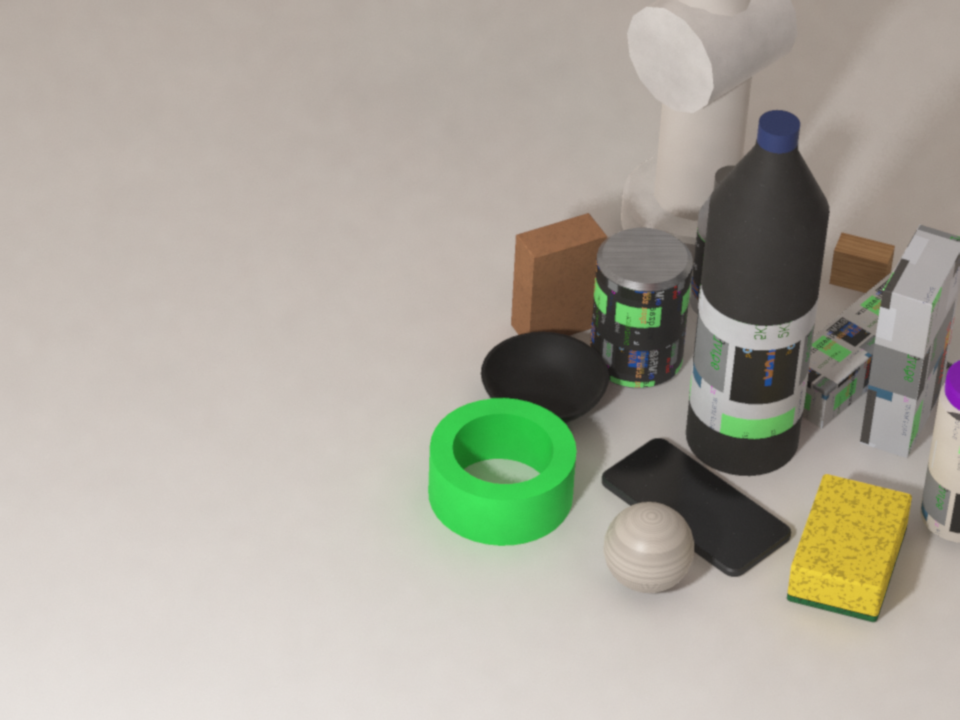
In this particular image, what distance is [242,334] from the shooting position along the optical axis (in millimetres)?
2772

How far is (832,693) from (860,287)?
44.2cm

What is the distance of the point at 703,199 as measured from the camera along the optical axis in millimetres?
2826

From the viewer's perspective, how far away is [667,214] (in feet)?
9.333

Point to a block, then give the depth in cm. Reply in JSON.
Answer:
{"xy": [860, 262], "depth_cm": 281.6}

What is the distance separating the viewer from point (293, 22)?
3074mm

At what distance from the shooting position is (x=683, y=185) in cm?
282.0

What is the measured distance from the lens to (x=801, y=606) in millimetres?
2574

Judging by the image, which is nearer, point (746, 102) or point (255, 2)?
point (746, 102)

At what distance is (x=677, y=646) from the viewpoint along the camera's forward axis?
2.541 m

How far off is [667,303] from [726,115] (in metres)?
0.182

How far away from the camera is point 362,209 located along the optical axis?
9.482 feet

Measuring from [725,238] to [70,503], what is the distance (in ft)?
1.747

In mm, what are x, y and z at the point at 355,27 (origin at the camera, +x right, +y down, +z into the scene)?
(-110, -293, 3072)

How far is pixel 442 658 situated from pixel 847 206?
2.030ft

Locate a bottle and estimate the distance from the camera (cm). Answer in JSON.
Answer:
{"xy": [757, 306], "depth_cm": 255.6}

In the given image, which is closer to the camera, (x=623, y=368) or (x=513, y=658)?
(x=513, y=658)

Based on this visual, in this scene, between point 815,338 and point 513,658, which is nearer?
point 513,658

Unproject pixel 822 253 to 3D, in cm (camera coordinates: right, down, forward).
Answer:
(25.1, -7.8, 255.6)
